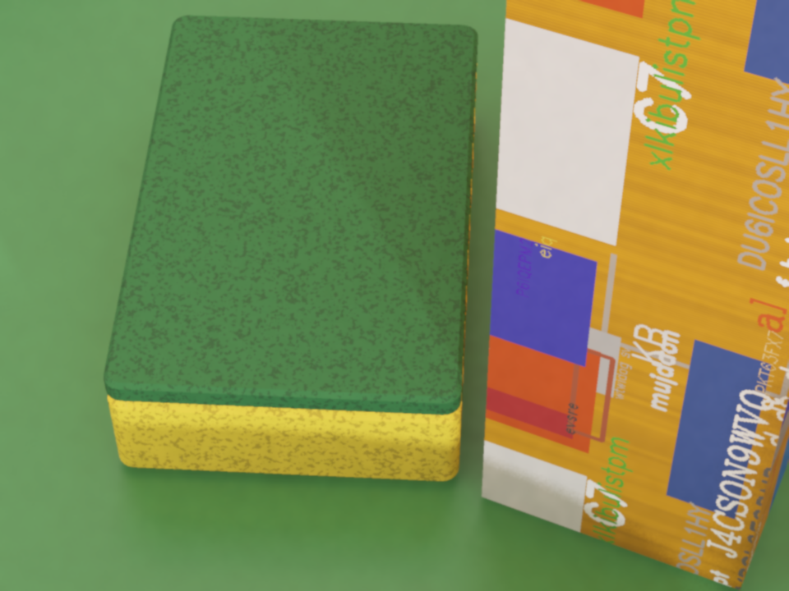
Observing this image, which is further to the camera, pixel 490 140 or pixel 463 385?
pixel 490 140

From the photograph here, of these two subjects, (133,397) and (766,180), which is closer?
(766,180)

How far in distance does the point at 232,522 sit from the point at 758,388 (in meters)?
0.121

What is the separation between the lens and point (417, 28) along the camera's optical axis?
459mm

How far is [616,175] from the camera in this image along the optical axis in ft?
1.049

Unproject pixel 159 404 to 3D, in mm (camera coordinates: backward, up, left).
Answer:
(-396, -22, 49)

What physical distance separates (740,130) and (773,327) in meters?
0.045

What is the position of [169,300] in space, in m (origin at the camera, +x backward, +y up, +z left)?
(-0.405, -0.001, 0.047)

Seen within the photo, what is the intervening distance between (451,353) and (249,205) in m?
0.060

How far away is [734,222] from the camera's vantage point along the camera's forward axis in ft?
1.037

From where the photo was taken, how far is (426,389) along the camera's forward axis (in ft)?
1.279

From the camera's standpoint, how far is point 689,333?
1.120 ft

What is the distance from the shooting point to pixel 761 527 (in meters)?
0.395

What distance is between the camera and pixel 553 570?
398 millimetres

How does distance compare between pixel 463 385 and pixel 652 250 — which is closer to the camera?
pixel 652 250

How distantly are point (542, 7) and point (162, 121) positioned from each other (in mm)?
159

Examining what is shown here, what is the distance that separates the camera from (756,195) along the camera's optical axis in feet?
1.016

